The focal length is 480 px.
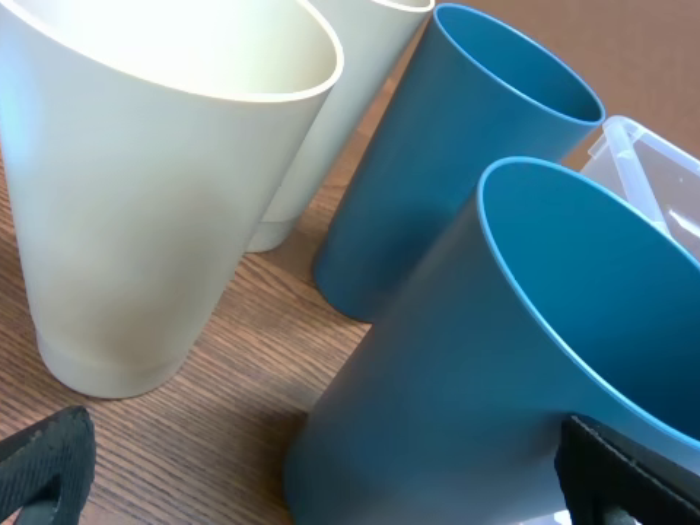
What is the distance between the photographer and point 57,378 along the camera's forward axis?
0.646 ft

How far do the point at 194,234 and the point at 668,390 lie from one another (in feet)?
0.469

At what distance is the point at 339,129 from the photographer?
23.3 centimetres

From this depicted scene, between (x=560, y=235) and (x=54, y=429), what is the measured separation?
0.154 metres

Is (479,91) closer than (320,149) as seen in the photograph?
Yes

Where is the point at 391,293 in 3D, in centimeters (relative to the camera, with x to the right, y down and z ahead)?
(2.4, 1.8, 28.1)

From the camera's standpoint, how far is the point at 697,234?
1.270 ft

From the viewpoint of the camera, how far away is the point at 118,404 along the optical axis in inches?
8.12

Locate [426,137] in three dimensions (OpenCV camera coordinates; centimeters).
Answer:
(3.4, -5.6, 21.4)

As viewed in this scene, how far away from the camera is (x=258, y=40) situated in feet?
0.518

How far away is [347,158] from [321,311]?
176mm

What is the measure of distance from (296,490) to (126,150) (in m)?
0.157

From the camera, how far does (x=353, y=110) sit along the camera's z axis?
22.8 centimetres

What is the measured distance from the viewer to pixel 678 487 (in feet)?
0.220

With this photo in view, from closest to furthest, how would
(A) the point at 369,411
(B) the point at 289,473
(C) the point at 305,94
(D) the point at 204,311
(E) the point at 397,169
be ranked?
(C) the point at 305,94, (A) the point at 369,411, (D) the point at 204,311, (B) the point at 289,473, (E) the point at 397,169

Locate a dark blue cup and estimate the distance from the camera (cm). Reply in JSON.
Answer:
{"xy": [547, 363], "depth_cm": 9.4}

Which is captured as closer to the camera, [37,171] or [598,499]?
[598,499]

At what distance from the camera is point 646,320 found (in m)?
0.156
